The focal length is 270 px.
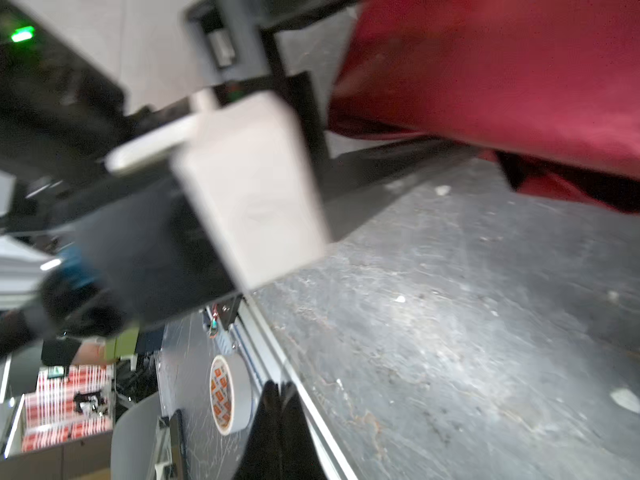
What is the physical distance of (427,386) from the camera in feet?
0.58

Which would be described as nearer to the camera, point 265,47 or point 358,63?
point 265,47

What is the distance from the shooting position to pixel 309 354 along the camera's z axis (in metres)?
0.26

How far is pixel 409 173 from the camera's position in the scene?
0.416 ft

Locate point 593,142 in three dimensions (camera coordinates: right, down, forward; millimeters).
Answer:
(61, -21, 71)

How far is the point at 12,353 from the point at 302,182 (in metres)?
0.07

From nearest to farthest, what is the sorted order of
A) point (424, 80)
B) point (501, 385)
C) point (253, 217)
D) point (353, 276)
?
point (253, 217) → point (424, 80) → point (501, 385) → point (353, 276)

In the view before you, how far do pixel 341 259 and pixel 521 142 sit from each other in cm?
16.8

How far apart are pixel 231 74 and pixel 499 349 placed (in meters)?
0.18

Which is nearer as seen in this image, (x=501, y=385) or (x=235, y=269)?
(x=235, y=269)

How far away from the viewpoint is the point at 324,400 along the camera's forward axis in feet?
0.80

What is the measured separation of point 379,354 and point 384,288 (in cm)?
4.5

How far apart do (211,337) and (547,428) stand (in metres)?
0.43

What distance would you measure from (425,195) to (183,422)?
2.183 ft

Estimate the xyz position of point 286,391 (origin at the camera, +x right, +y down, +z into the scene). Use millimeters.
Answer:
(-12, 47, 87)

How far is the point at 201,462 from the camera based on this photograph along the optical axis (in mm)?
457

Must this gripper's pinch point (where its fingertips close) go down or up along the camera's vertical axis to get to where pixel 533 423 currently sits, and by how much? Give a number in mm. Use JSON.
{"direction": "down", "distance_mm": 29}

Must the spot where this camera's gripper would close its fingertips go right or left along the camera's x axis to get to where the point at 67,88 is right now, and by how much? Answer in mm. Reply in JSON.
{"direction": "left", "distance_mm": 93}

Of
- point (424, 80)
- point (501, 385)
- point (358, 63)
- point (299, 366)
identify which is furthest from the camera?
point (299, 366)

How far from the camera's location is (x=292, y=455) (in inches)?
2.46

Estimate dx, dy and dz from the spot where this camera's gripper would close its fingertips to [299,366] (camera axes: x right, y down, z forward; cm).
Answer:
(-0.8, 7.0, 17.9)

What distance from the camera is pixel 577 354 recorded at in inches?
5.22

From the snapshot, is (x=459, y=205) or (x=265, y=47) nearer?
(x=265, y=47)

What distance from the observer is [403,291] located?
194 millimetres

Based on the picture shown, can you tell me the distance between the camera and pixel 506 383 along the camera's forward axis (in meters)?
0.15

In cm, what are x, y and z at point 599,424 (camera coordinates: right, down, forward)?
(11.2, 7.0, 12.7)

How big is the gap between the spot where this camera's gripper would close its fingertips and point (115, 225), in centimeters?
7.6
